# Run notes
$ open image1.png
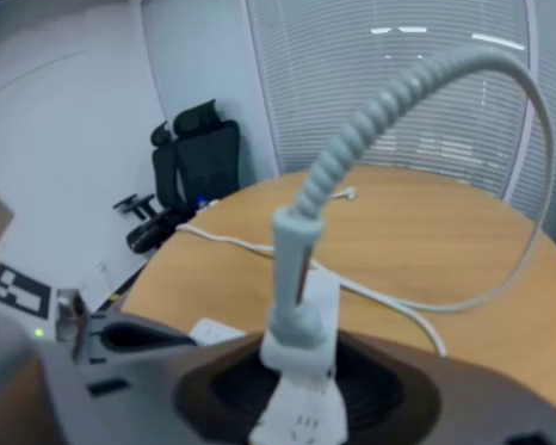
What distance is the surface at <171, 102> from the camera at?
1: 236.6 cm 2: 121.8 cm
2

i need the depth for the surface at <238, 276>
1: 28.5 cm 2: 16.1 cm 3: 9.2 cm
1

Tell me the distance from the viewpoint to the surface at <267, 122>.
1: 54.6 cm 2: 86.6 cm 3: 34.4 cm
2

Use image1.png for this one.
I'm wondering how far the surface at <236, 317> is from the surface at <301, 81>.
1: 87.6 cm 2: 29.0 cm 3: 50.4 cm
1

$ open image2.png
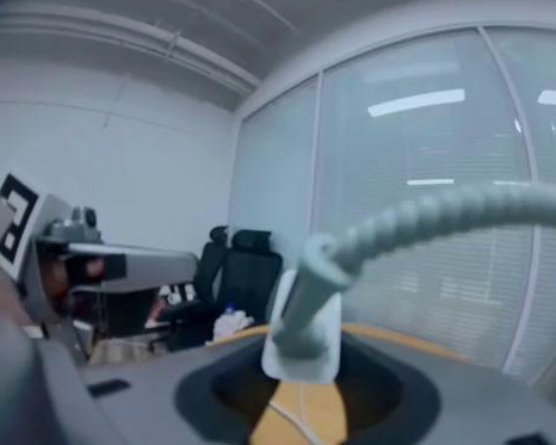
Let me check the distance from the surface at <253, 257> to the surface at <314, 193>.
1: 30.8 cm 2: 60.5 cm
2

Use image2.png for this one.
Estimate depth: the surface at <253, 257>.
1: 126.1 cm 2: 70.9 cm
1

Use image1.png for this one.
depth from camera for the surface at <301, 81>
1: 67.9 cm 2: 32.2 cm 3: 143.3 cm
1

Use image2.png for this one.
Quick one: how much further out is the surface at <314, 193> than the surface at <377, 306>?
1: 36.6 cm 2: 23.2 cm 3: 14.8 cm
1

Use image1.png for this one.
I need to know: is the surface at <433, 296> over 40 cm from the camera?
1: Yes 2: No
2

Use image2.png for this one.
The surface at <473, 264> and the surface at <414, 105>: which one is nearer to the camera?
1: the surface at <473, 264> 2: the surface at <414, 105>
1

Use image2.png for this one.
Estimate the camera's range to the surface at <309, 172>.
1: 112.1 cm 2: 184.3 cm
1

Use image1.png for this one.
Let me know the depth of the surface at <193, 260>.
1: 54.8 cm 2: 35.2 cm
2

